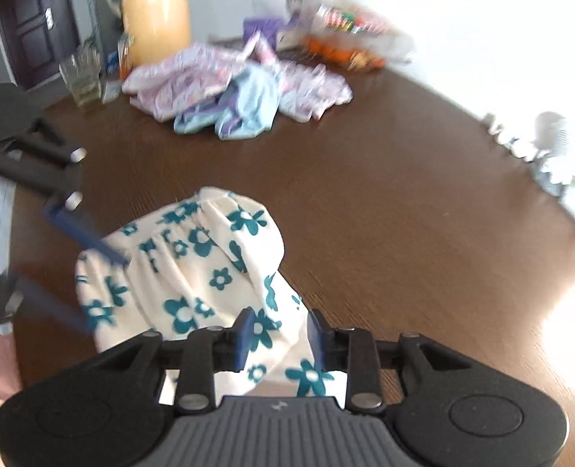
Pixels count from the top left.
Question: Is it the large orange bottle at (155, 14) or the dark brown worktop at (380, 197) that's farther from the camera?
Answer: large orange bottle

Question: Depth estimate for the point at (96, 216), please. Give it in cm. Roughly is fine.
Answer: 27

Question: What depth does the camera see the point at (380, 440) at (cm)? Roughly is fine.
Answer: 4

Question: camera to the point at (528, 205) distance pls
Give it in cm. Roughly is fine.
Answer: 33

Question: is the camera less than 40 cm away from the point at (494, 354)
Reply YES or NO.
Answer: YES

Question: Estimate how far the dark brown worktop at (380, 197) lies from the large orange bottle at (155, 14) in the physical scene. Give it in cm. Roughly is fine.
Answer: 52

